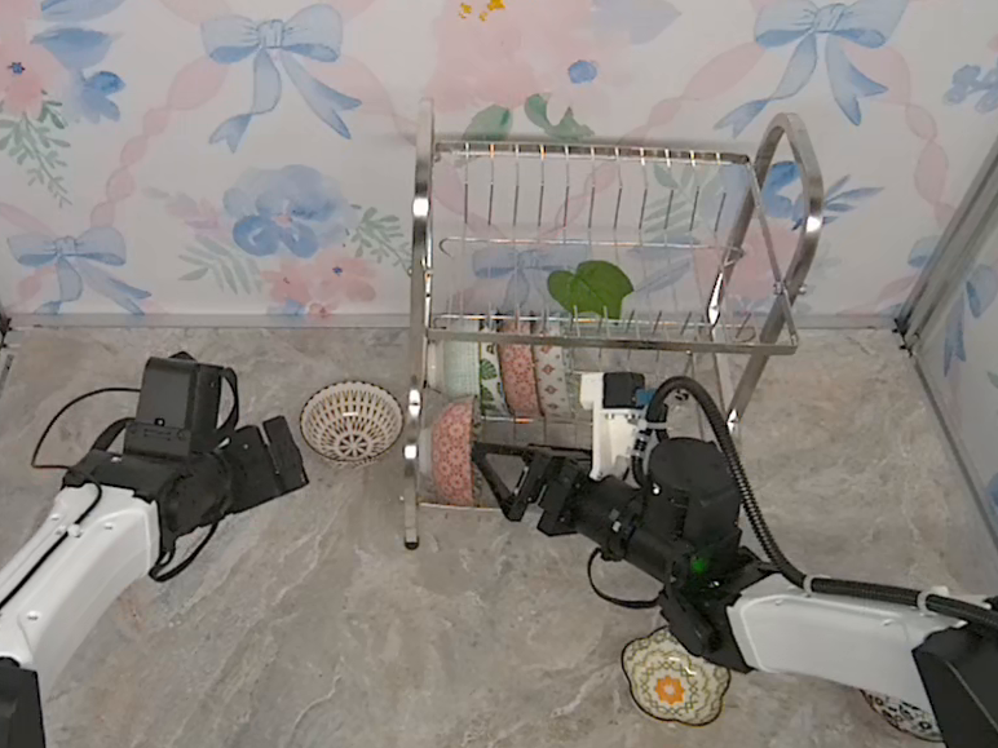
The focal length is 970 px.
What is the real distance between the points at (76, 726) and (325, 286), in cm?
60.1
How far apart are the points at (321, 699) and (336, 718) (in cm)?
2.6
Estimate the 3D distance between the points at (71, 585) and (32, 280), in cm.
79.0
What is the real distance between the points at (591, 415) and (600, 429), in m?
0.014
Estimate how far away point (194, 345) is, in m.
1.213
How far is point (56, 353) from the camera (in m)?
1.211
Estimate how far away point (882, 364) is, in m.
1.197
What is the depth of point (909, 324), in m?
1.252
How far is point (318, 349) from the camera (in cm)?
121.0
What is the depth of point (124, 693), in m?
0.923
